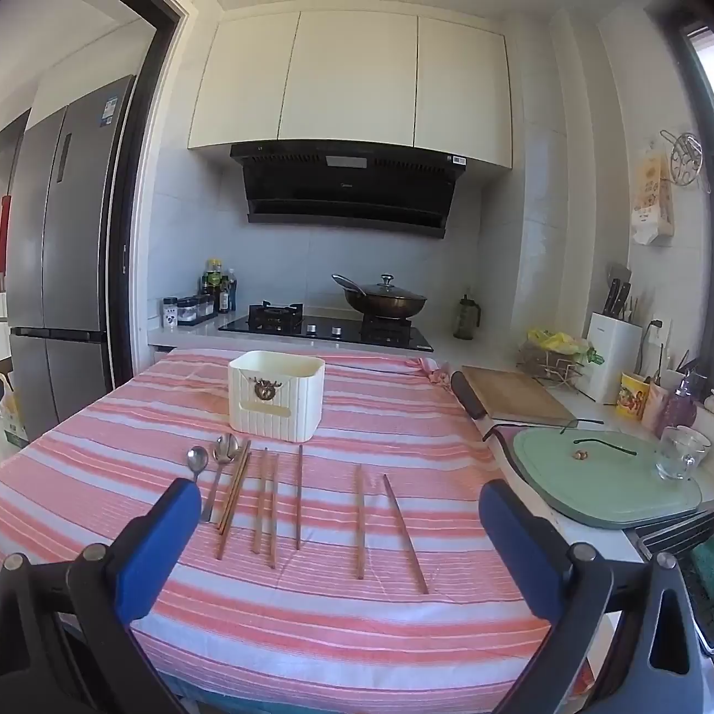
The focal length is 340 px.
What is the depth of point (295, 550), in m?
0.356
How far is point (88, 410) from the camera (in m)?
0.595
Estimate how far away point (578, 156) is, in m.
0.742
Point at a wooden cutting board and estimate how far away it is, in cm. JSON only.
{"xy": [507, 395], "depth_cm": 69.9}
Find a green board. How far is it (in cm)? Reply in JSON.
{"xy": [611, 489], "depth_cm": 35.9}
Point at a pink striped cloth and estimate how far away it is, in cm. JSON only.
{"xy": [303, 633], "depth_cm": 24.6}
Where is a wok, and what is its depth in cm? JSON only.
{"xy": [382, 301], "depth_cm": 114.6}
